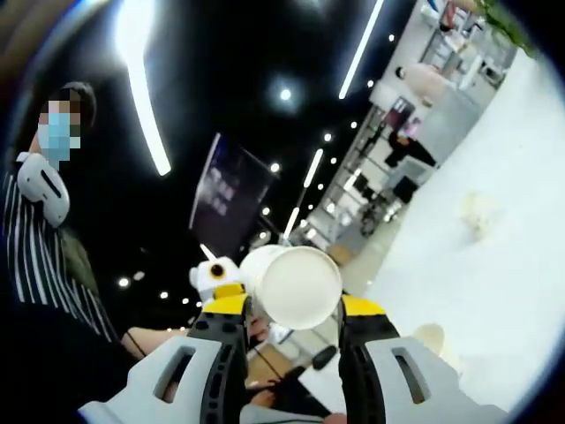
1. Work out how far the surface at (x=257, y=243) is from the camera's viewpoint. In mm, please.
6010 millimetres
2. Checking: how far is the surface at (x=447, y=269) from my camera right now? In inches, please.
12 inches
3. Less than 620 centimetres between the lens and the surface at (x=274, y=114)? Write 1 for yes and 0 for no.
1
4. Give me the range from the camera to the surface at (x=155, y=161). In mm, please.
1491 millimetres
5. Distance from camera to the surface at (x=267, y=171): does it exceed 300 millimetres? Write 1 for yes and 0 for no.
1
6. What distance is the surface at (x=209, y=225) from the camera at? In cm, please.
88 centimetres
